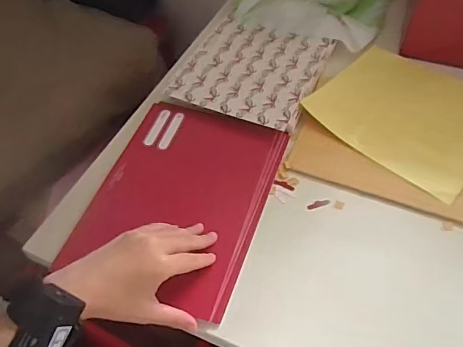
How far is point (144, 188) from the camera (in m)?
0.480
